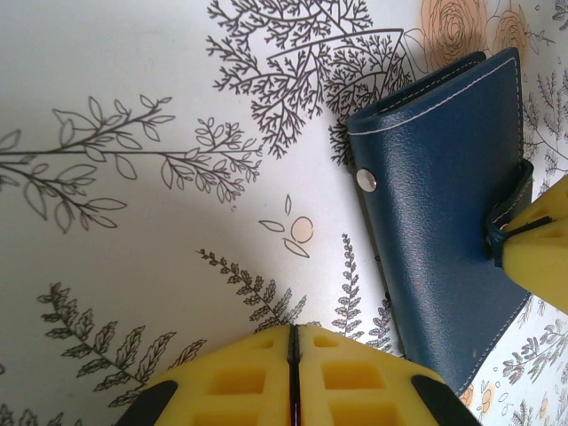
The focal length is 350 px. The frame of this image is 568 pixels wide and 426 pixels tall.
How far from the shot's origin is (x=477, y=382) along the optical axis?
169mm

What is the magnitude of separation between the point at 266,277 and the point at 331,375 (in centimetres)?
2.8

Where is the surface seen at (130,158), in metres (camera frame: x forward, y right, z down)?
(0.066, -0.030, -0.011)

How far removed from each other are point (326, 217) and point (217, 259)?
3.3 centimetres

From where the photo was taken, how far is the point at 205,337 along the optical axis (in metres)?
0.080

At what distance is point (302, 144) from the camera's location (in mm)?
88

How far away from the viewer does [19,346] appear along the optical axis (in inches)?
2.35

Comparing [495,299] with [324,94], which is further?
[495,299]

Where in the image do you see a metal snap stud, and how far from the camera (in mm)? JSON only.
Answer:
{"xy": [366, 180], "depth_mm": 91}

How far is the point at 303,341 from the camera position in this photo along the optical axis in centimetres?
7.8

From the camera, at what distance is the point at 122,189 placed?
66 millimetres

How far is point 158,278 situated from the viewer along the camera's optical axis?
72 millimetres

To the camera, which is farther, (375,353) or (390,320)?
(390,320)

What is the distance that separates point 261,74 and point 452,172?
6.1cm

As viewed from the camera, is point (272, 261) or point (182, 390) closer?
point (182, 390)

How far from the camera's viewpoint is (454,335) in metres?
0.119

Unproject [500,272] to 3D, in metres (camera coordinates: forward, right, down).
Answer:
(0.130, 0.081, 0.022)

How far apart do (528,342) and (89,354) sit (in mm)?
231

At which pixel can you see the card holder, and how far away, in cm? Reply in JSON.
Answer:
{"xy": [444, 223], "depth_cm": 10.2}
